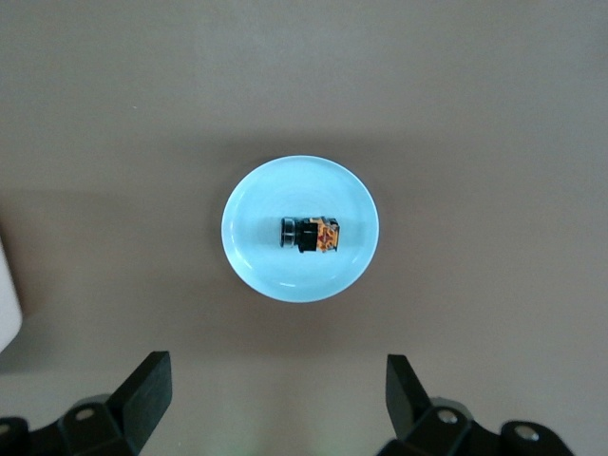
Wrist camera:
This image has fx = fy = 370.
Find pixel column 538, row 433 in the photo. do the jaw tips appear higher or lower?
higher
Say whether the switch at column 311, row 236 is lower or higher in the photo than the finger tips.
higher
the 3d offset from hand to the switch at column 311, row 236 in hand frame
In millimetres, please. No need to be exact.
19 to the right; 21 up; 268 forward
